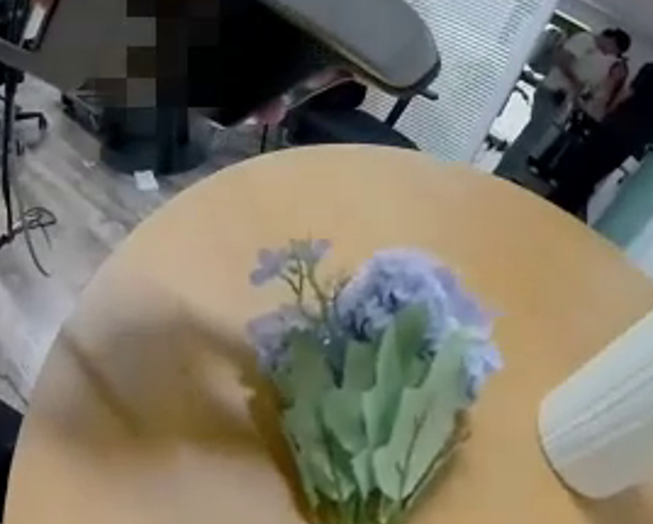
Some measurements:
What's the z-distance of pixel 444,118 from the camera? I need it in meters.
1.698 meters
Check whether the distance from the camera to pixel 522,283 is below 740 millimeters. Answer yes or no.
yes
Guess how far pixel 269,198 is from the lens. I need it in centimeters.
36.6 centimeters
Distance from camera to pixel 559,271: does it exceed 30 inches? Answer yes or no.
no
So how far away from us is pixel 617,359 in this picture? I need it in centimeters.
20.3 centimeters
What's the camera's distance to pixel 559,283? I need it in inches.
16.3 inches
